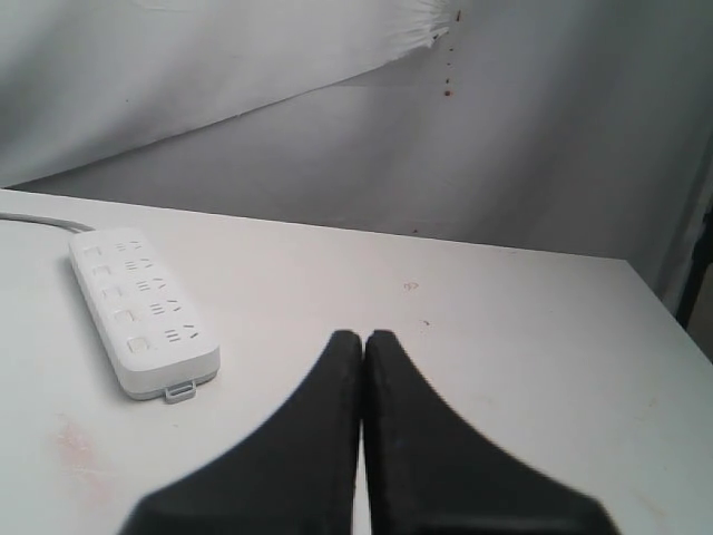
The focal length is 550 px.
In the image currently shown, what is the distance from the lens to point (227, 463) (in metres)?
0.066

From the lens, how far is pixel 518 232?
102.2 cm

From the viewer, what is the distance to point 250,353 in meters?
0.460

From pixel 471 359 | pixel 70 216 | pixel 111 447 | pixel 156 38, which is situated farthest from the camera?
pixel 156 38

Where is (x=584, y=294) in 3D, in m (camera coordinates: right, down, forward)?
(0.260, 0.057, 0.630)

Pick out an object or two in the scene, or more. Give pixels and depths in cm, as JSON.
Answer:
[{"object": "power strip", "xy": [139, 307], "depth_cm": 45.5}]

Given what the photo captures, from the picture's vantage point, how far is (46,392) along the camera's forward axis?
393mm

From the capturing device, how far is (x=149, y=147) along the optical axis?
3.136 ft

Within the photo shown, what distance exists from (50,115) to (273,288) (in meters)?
0.616

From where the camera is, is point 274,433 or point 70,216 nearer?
point 274,433

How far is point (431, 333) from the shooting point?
0.519 metres

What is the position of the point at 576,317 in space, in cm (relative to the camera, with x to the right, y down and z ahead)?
(23.2, 7.6, 58.2)

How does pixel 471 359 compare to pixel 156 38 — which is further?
pixel 156 38

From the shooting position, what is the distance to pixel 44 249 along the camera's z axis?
583 millimetres

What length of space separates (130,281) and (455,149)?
0.629 metres

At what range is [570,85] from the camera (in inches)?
35.60

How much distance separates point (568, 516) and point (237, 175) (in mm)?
969

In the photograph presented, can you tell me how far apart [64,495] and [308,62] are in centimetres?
71.8
